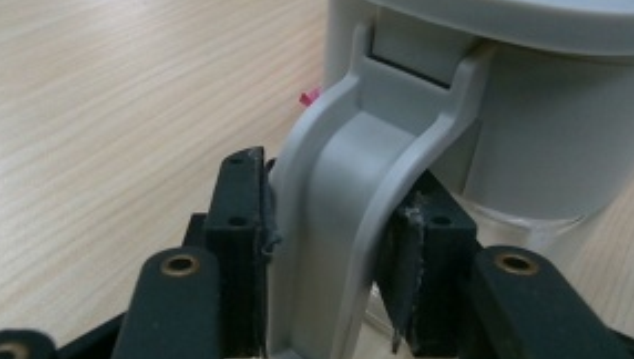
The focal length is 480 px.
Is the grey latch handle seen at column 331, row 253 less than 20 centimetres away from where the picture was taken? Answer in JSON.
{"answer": true}

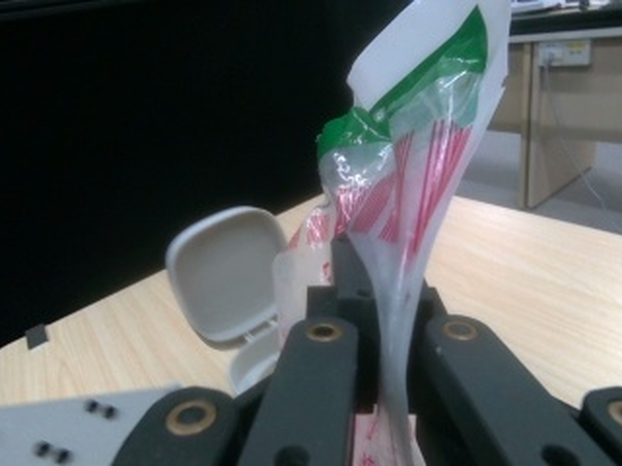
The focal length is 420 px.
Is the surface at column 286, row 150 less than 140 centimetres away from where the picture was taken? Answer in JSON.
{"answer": true}

